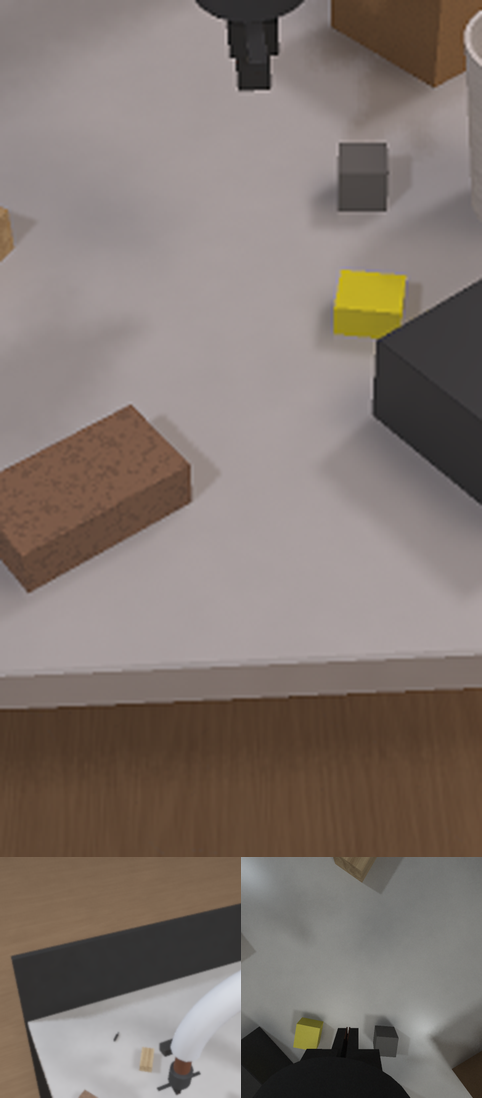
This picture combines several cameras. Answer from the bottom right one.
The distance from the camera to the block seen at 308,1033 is 20.6 cm.
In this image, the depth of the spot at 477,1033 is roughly 22.7 cm.
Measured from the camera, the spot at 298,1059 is 23.6 cm away.
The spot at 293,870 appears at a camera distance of 18.5 cm.
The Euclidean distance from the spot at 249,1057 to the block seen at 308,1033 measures 7.1 cm.
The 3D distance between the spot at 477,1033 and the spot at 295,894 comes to 31.8 cm.
